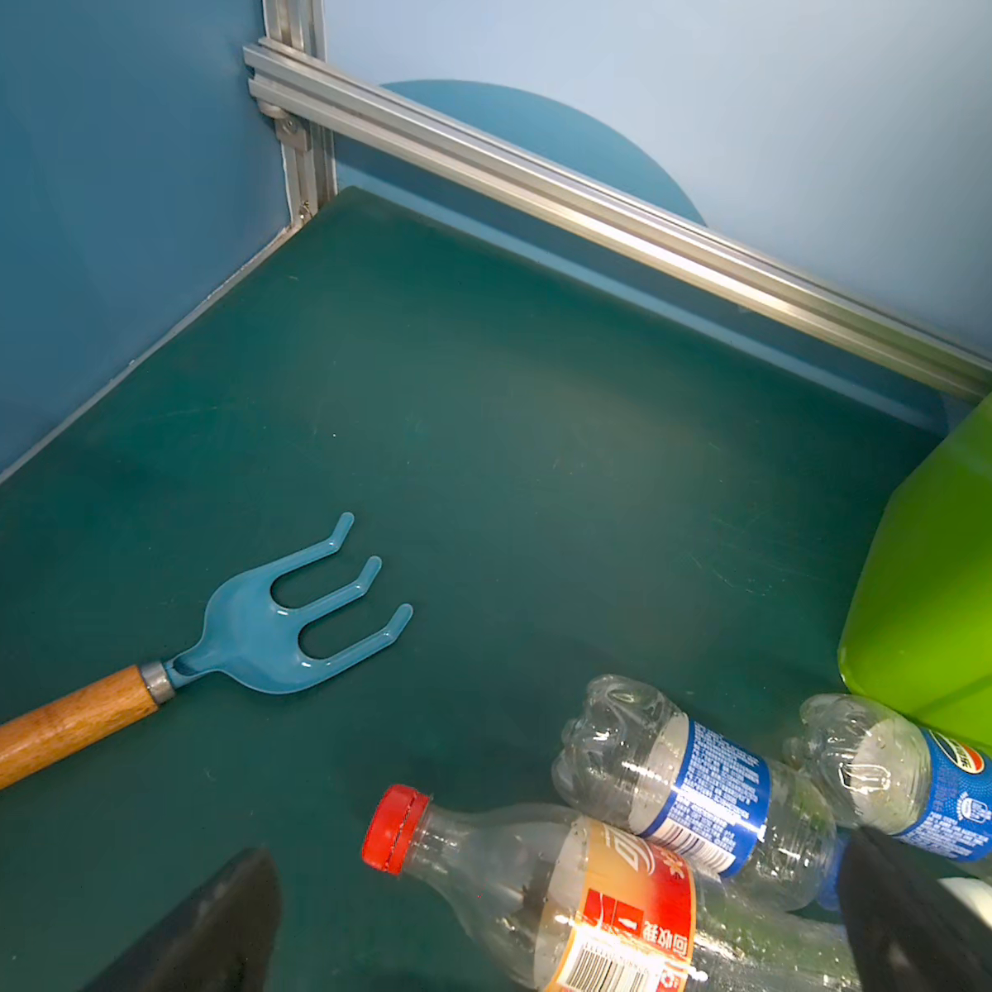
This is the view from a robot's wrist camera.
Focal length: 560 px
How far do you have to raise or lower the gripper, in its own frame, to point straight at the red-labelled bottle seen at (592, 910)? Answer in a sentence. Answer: In the gripper's own frame, the red-labelled bottle seen at (592, 910)'s up/down displacement from the approach line is 11 cm down.
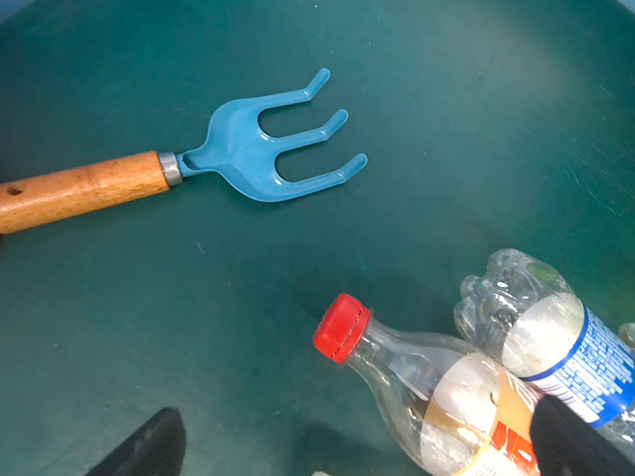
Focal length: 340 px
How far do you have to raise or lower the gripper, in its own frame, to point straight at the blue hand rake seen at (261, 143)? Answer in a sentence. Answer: In the gripper's own frame, the blue hand rake seen at (261, 143)'s up/down displacement from the approach line is 3 cm up.
